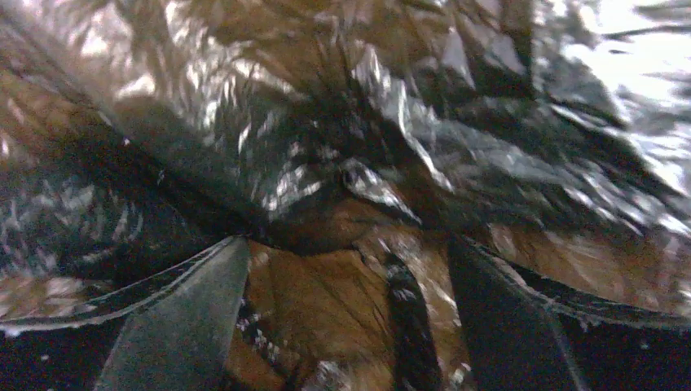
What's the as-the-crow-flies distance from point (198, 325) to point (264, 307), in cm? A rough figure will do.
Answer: 5
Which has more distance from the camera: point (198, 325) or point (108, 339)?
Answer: point (198, 325)
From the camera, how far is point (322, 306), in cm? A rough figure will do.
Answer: 16
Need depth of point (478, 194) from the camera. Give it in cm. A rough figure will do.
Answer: 13
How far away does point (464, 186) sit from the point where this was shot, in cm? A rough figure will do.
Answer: 13
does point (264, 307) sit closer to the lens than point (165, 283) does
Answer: nope
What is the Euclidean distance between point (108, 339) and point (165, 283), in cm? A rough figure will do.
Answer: 3
